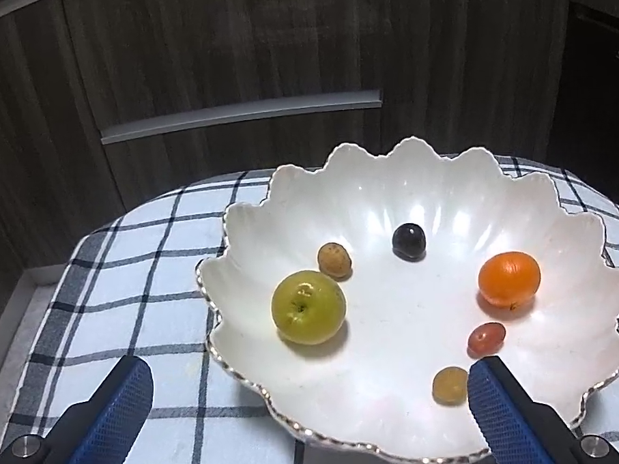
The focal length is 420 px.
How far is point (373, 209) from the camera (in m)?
0.361
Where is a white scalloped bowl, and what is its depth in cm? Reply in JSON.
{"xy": [354, 392], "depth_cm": 25.0}
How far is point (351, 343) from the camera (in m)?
0.279
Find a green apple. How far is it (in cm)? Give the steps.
Position in the image: (308, 302)
Endpoints: (271, 307), (345, 307)
Span in pixels = 345 - 271 = 74 px
Physical span ≈ 4.6 cm
Depth = focal length × physical span / span in pixels = 420 × 4.6 / 74 = 26.1 cm
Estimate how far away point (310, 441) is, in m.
0.170
